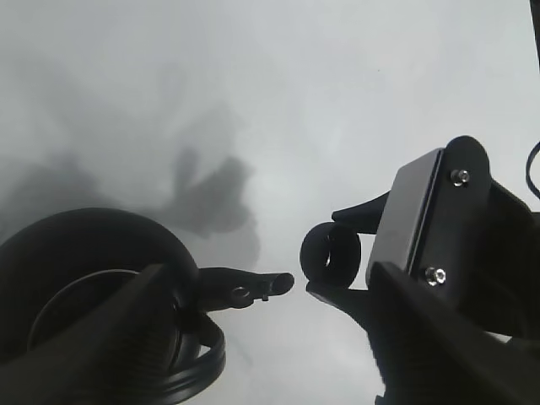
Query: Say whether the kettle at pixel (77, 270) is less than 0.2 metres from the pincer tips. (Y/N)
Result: Y.
